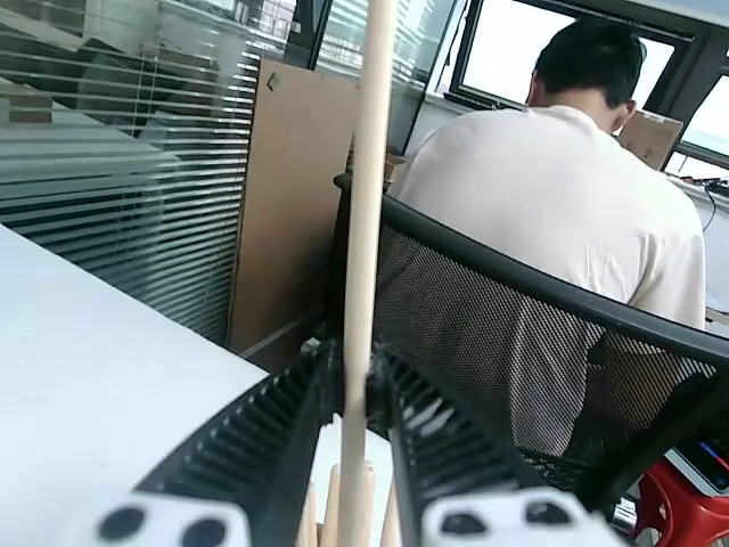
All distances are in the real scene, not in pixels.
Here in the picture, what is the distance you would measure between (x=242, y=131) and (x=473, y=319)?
0.82 metres

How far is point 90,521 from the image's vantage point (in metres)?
0.07

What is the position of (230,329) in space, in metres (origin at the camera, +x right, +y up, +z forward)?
(-0.361, -0.139, 1.277)

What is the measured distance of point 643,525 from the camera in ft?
4.27

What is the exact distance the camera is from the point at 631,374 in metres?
0.55

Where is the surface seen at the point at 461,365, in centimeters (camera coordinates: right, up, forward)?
(10.9, -11.6, 65.2)

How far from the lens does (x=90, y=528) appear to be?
2.76 inches

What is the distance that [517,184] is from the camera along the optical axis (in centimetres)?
75.6

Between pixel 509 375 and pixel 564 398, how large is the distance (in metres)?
0.07

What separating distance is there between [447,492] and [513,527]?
0.01 m

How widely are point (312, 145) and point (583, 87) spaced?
26.58 inches

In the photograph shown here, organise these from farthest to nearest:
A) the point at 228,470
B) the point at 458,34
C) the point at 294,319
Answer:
the point at 458,34, the point at 294,319, the point at 228,470

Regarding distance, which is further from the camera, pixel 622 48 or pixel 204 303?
pixel 204 303

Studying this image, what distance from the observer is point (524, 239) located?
724 millimetres

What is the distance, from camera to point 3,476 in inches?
12.91

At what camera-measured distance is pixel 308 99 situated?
1236 millimetres

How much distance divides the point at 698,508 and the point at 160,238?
1.28 m

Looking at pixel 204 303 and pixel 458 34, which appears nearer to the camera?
pixel 204 303

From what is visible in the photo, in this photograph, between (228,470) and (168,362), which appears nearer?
(228,470)

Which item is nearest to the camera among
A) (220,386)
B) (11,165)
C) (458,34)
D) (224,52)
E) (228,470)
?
(228,470)

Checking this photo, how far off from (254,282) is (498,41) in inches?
57.84

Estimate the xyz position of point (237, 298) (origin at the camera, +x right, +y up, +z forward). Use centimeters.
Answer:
(-33.6, -5.8, 124.5)

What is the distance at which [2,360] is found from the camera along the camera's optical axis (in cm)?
41.9
